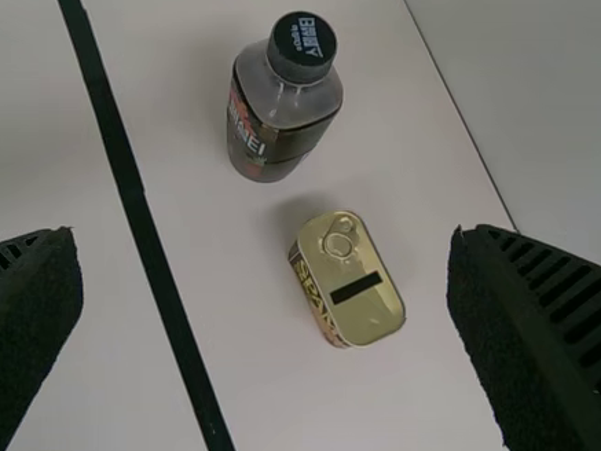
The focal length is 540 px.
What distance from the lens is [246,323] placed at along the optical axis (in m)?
0.422

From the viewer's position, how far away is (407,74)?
0.517 m

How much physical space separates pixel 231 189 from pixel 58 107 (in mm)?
155

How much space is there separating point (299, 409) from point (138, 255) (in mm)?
170

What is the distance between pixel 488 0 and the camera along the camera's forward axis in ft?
1.451

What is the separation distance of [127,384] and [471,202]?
0.328 metres

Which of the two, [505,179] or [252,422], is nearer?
[252,422]

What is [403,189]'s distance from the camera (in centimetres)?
48.3

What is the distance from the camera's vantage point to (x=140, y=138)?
1.456ft

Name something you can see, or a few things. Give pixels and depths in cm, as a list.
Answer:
- tin [347,279]: 40.1 cm

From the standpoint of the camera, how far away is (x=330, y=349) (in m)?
0.430

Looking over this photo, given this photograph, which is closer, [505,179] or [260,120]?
[260,120]

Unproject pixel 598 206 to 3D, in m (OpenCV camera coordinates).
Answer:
(0.230, -0.014, 0.412)

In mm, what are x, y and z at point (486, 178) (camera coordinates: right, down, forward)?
(174, -45, 505)

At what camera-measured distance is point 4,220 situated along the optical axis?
15.92 inches

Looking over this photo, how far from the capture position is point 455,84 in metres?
0.515

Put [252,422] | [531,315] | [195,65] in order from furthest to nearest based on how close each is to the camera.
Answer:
[195,65] → [252,422] → [531,315]

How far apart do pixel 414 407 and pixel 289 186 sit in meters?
0.206
